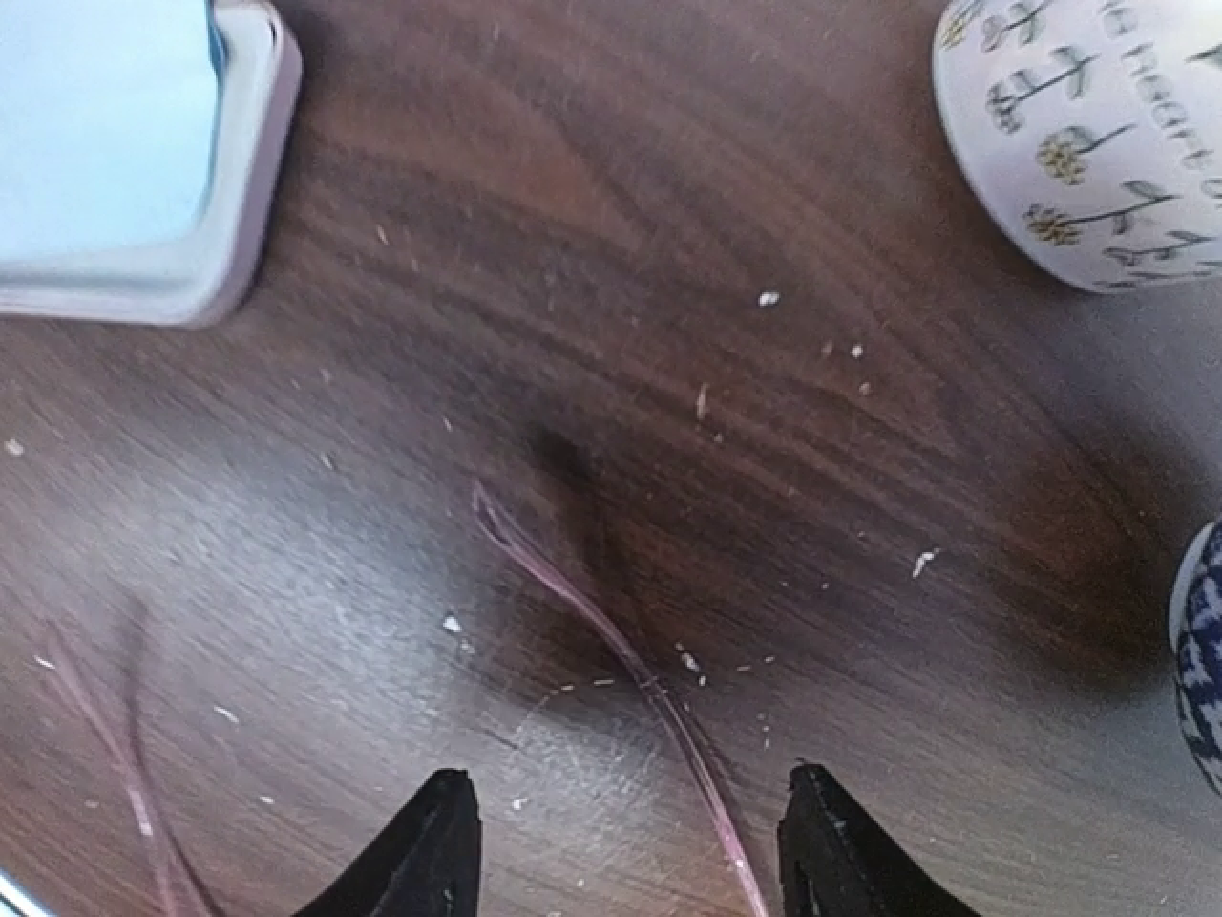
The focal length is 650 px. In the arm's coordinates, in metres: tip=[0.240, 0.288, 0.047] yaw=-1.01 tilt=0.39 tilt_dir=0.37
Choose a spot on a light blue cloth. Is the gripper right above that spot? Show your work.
Light blue cloth: pixel (138, 134)
Going straight down, the gripper lands at: (617, 711)
Error right in the picture ~ -0.105 m
Error up in the picture ~ 0.126 m
Picture right, in the arm's axes = (cos(yaw), sin(yaw)) = (cos(-1.01), sin(-1.01)) = (0.532, -0.847)
Picture up, in the arm's axes = (-sin(yaw), cos(yaw)) = (0.847, 0.532)
Move = error right * picture right + error up * picture up = -0.105 * (0.532, -0.847) + 0.126 * (0.847, 0.532) = (0.051, 0.156) m
New position = tip + move = (0.240, 0.288) + (0.051, 0.156) = (0.291, 0.444) m
Distance to move = sqrt(0.051**2 + 0.156**2) = 0.164 m
Lined up (within 0.02 m)? 0.164 >= 0.02, so no
